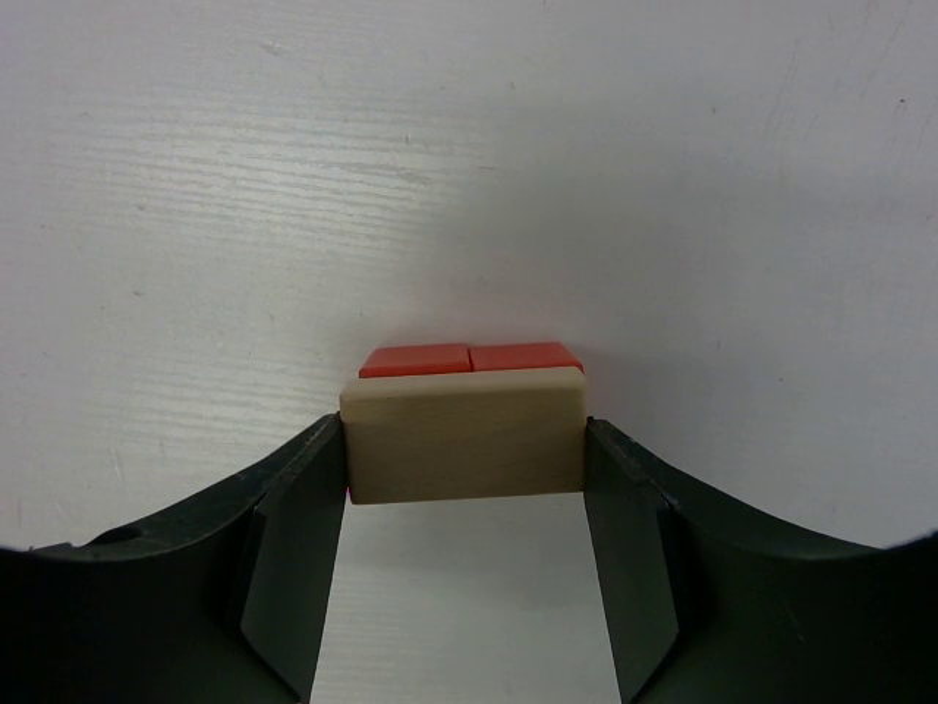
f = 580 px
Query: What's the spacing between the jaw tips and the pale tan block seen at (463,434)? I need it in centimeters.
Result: approximately 0.7 cm
